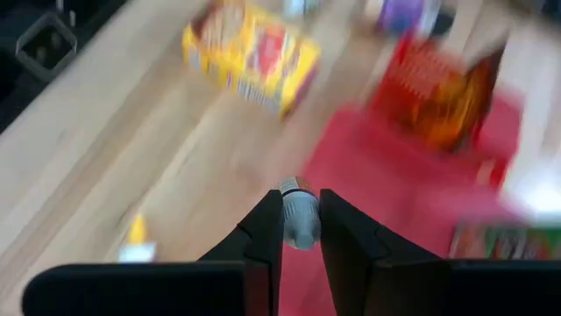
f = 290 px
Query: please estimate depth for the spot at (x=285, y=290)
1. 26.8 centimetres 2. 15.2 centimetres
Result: 1. 26.8 centimetres
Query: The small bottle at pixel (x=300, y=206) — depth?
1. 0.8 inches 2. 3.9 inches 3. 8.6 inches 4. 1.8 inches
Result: 2. 3.9 inches
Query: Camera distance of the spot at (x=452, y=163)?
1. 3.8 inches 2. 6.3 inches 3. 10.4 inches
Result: 3. 10.4 inches
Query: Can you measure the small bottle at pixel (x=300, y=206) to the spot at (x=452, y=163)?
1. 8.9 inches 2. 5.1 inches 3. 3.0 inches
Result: 1. 8.9 inches
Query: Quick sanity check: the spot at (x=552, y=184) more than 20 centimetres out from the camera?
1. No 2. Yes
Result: 2. Yes
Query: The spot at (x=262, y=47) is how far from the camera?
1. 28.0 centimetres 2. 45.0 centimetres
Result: 1. 28.0 centimetres
